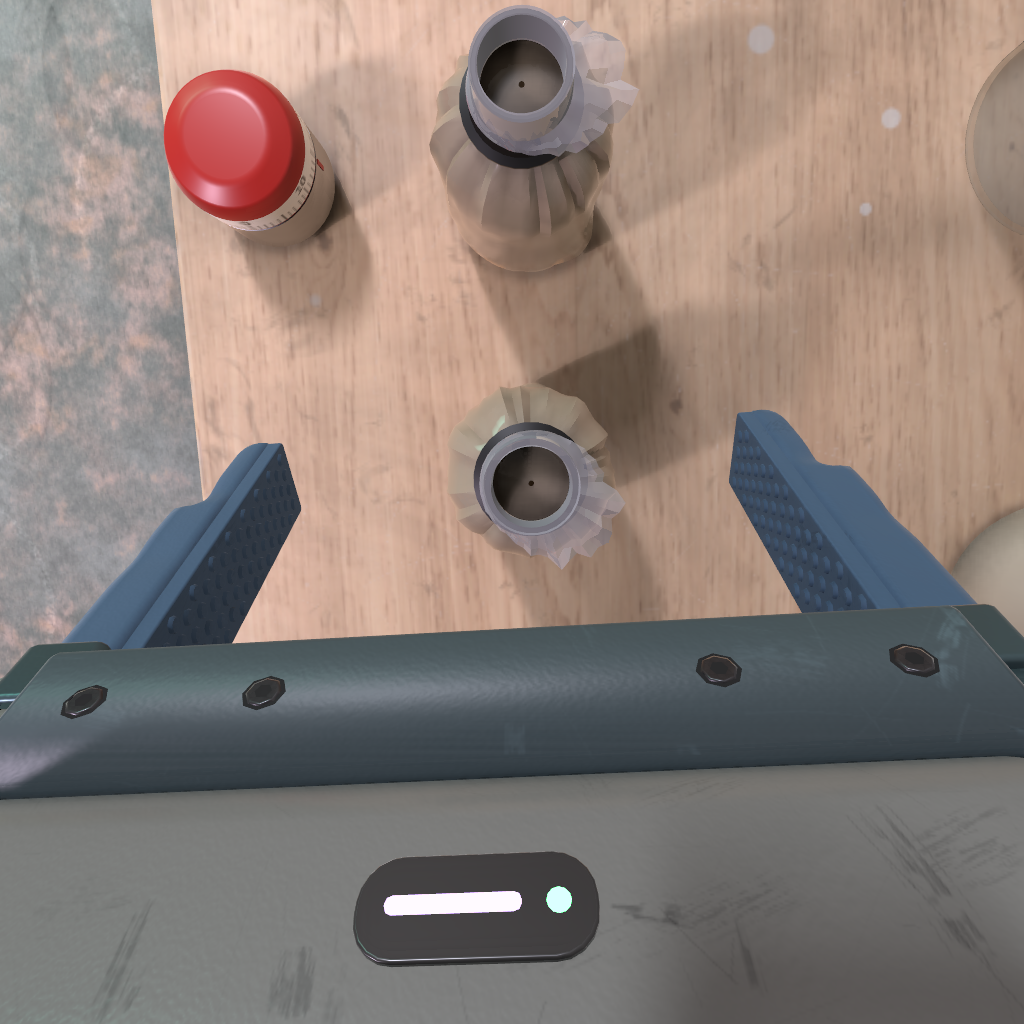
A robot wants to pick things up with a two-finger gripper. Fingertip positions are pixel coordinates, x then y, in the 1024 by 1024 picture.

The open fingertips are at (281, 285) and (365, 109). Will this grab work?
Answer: No

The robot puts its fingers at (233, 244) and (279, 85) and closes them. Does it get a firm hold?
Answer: Yes

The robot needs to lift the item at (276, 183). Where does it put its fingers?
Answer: [[202, 235], [313, 94]]

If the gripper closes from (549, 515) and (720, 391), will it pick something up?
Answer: No

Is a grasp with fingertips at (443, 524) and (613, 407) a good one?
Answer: Yes

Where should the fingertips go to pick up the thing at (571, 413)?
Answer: [[425, 490], [636, 454]]

